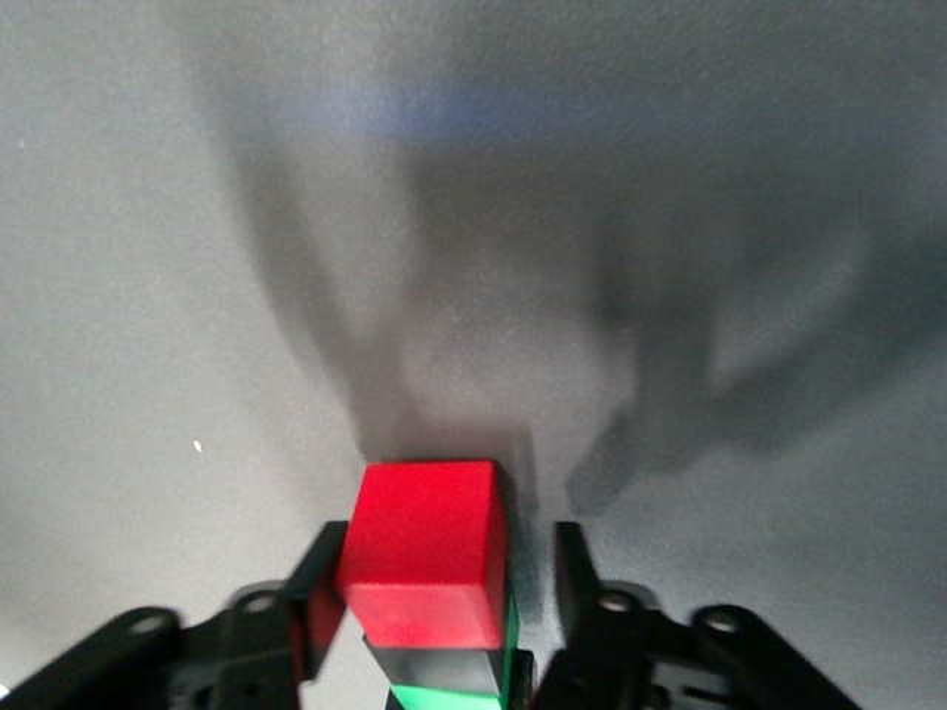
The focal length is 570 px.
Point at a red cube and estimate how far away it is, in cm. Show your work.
Pixel: (422, 565)
Edge pixels: (420, 647), (423, 464)
Span in the image = sqrt((423 - 420)^2 + (647 - 464)^2) = 183 px
True span ≈ 4.6 cm
Depth = focal length * true span / span in the image = 570 * 4.6 / 183 = 14.3 cm
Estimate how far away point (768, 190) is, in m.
0.10
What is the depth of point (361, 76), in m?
0.10
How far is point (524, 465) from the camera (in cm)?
15.0
